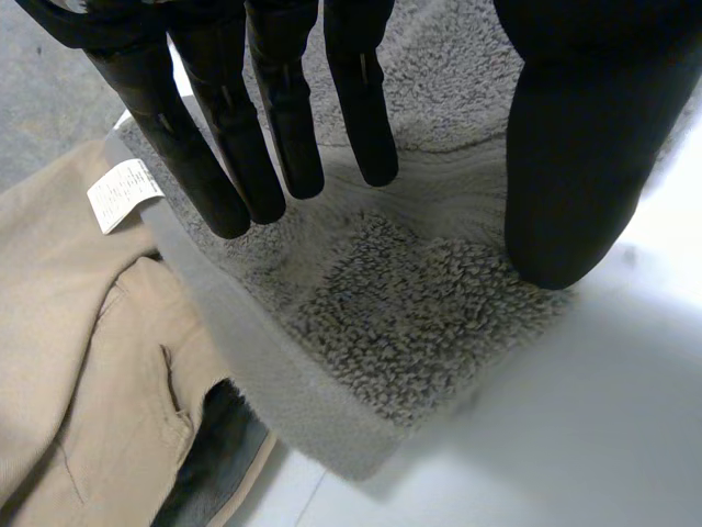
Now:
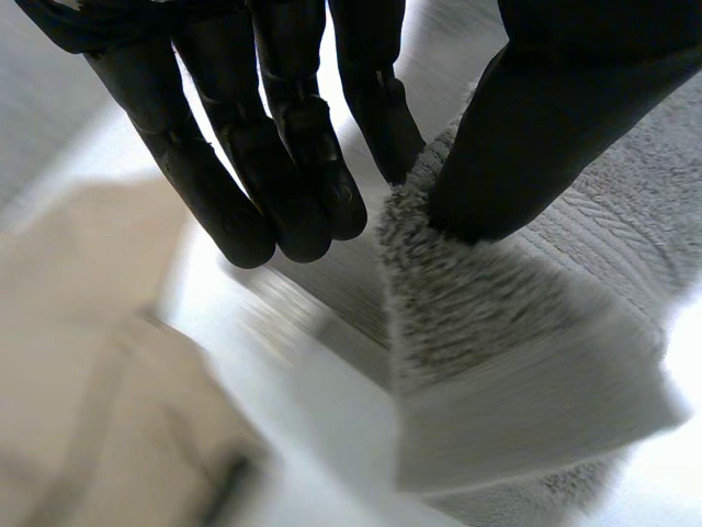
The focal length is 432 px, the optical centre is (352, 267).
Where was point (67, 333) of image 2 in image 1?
[59, 279]
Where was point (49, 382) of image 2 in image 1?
[35, 334]
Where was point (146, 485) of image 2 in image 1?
[131, 448]
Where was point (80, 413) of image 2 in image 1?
[65, 366]
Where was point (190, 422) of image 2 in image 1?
[185, 363]
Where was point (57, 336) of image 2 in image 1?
[48, 284]
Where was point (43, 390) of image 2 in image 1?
[28, 343]
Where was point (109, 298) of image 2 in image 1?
[108, 239]
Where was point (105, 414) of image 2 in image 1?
[92, 365]
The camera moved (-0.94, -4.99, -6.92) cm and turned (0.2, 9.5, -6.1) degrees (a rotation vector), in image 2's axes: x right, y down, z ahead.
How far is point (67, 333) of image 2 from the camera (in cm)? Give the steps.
Same point in image 1: (59, 279)
Lens distortion: small
Corrected for the turn = (59, 279) rotated by (-0.2, -9.5, 6.1) degrees = (-60, 242)
Shift in x = -60 - 67 = -127 px
Pixels from centre = -60 - 352 = -412 px
Depth = (focal length × move right - pixels from centre × move ahead) / shift = (432 × (-0.94) - (-412) × (-6.92)) / (-127) = (-406.08 - 2851.04) / (-127) = -3257.12 / (-127) = 25.6 cm
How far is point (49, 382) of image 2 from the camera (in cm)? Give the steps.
Same point in image 1: (35, 334)
Lens distortion: small
Corrected for the turn = (35, 334) rotated by (-0.2, -9.5, 6.1) degrees = (-99, 303)
Shift in x = -99 - 49 = -148 px
Pixels from centre = -99 - 352 = -451 px
Depth = (focal length × move right - pixels from centre × move ahead) / shift = (432 × (-0.94) - (-451) × (-6.92)) / (-148) = (-406.08 - 3120.92) / (-148) = -3527 / (-148) = 23.8 cm
